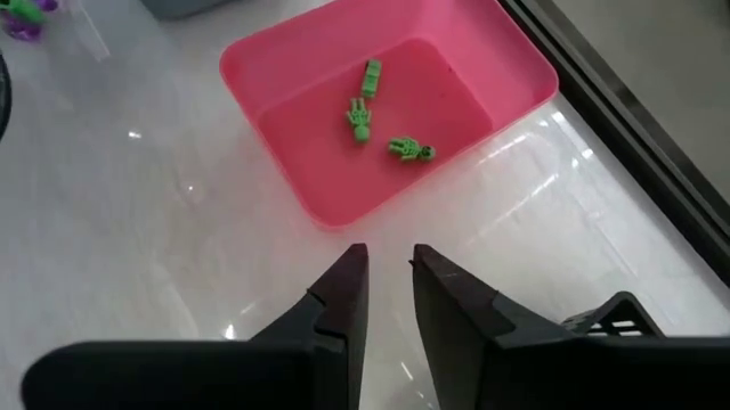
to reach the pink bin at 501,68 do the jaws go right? Yes.
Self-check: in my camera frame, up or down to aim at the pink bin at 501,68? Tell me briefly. Go up to aim at the pink bin at 501,68.
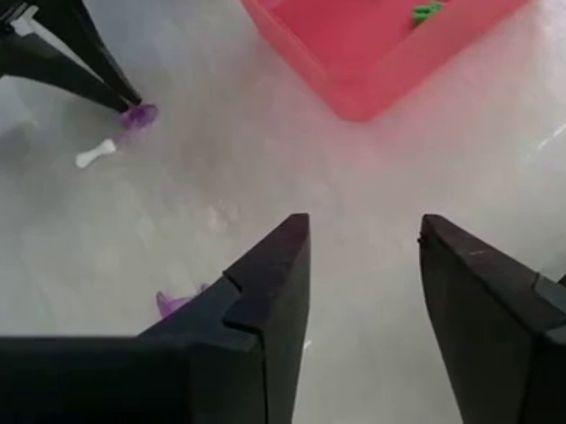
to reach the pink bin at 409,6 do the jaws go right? Yes.
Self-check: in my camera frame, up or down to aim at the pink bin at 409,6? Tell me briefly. Go up to aim at the pink bin at 409,6.
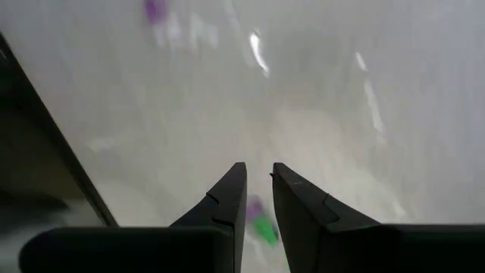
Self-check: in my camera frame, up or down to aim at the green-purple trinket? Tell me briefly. Go down to aim at the green-purple trinket.
